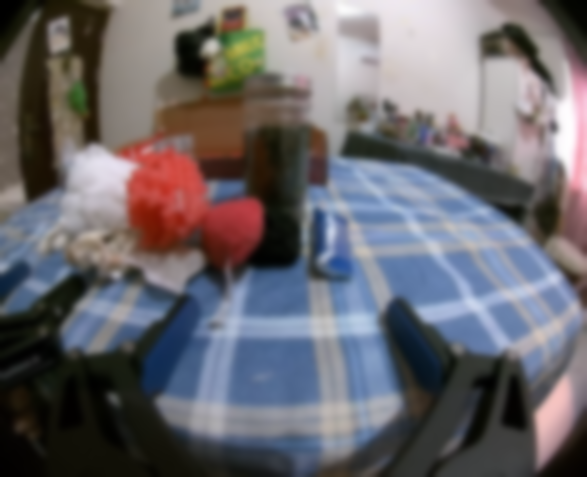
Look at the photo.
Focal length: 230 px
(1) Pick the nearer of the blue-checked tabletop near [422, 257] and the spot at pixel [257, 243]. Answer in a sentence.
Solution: Looking at the blue-checked tabletop near [422, 257] and the spot at pixel [257, 243], what sits nearer the lens is the spot at pixel [257, 243].
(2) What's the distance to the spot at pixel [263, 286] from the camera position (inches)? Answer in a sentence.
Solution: The distance between the lens and the spot at pixel [263, 286] is 5.1in.
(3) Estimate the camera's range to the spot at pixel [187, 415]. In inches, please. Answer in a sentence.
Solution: Measured from the camera, the spot at pixel [187, 415] is 2.3in away.
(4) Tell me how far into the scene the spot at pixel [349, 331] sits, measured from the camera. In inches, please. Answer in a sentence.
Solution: From where the picture was taken, the spot at pixel [349, 331] is about 3.9in away.
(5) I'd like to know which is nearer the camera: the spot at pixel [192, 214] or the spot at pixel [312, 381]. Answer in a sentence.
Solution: In the comparison between the spot at pixel [192, 214] and the spot at pixel [312, 381], the closer to the camera is the spot at pixel [312, 381].
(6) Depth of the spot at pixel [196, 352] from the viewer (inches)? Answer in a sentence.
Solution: The spot at pixel [196, 352] has a depth from the camera of 3.3in.
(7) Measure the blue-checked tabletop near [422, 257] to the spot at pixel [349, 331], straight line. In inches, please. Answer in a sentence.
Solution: The 3D distance between the blue-checked tabletop near [422, 257] and the spot at pixel [349, 331] comes to 3.8in.
